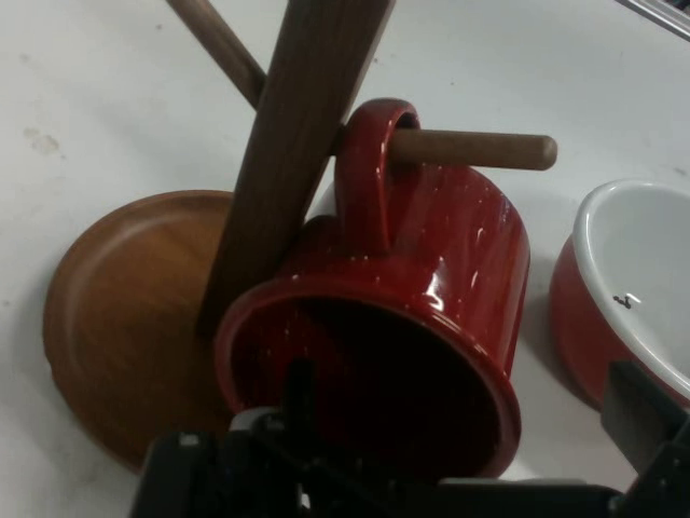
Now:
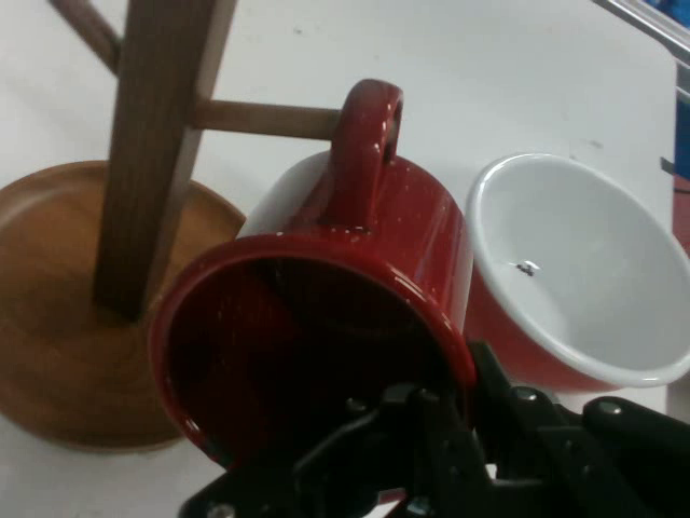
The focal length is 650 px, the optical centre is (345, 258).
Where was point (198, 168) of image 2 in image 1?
hidden
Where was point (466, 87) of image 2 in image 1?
[545, 113]
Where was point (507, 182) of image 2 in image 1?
[609, 210]
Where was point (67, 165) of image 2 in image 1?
[163, 195]
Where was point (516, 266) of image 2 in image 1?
[613, 297]
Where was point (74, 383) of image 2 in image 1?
[178, 420]
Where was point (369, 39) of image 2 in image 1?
[446, 66]
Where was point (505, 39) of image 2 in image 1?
[580, 64]
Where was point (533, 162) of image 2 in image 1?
[636, 189]
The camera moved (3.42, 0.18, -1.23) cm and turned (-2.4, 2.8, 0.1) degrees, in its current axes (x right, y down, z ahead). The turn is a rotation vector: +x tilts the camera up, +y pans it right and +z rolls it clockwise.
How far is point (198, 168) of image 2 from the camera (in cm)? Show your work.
In image 1: hidden, so can't triangulate
Depth ≈ 38.3 cm
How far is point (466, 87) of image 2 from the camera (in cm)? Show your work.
In image 1: (545, 113)
Lens distortion: small
With the camera's turn undone = (545, 113) rotated by (2.4, -2.8, -0.1) degrees = (512, 86)
Shift in x = 512 - 466 = 46 px
Pixels from centre = 512 - 345 = 167 px
Depth = (focal length · move right - pixels from centre · move ahead) / shift = (650 · 3.42 - 167 · (-1.23)) / 46 = (2223 - (-205.41)) / 46 = 2428.41 / 46 = 52.8 cm
